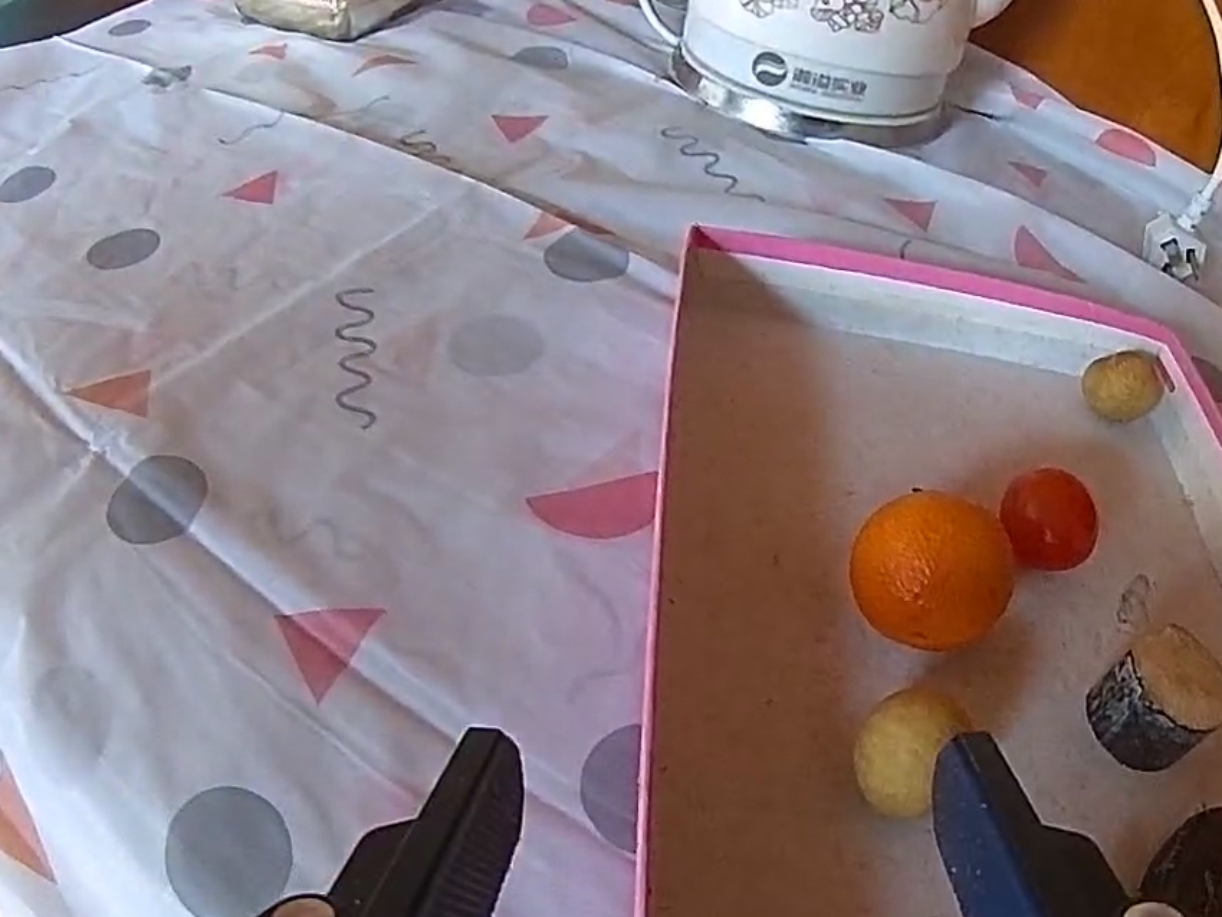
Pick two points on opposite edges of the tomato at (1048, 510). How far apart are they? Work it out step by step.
Physical size ≈ 2.8 cm
Endpoints: (1048, 467), (1048, 569)
Size in the image = 569 − 467 = 102 px
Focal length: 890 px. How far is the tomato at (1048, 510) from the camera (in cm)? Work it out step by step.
Depth = focal length × physical size / size in the image = 890 × 2.8 / 102 = 24.4 cm
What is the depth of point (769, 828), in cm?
18.0
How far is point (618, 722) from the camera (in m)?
0.193
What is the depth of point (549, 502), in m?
0.231
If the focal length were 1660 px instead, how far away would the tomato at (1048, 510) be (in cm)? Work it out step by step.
Depth = focal length × physical size / size in the image = 1660 × 2.8 / 102 = 45.6 cm
